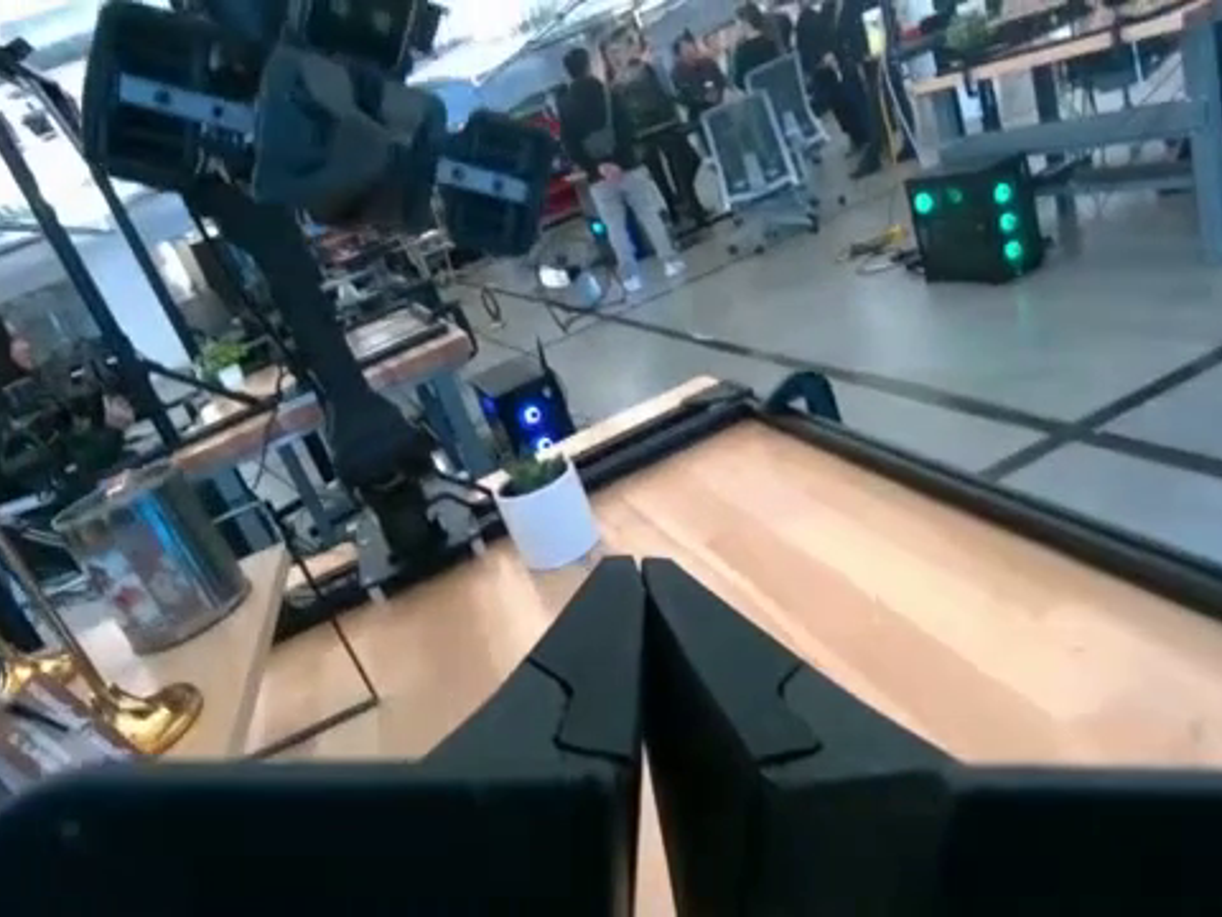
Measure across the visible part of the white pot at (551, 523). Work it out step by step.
Actual span ~ 7.6 cm
Edges: (511, 539), (590, 502)
Apparent span = sqrt((590 - 511)**2 + (539 - 502)**2) = 87 px
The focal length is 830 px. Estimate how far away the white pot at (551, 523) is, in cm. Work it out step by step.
Distance = focal length * actual span / apparent span = 830 * 7.6 / 87 = 72.5 cm
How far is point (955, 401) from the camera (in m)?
2.653
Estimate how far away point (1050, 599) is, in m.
0.460
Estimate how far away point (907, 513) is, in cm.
59.4
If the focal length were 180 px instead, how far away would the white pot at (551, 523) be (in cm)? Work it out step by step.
Distance = focal length * actual span / apparent span = 180 * 7.6 / 87 = 15.7 cm
